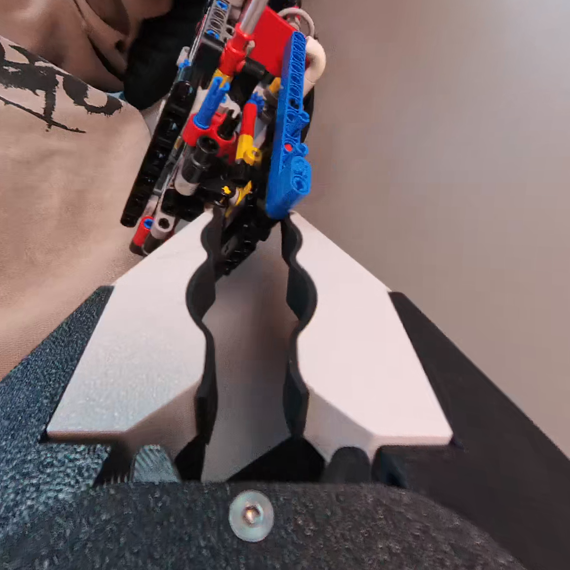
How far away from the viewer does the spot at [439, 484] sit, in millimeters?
62 millimeters

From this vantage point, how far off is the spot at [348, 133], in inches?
7.5 inches

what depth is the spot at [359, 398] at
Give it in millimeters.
72 millimeters

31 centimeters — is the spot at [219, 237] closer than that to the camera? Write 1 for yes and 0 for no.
1

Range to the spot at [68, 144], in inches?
10.2 inches

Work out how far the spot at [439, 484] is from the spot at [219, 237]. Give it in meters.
0.091 meters

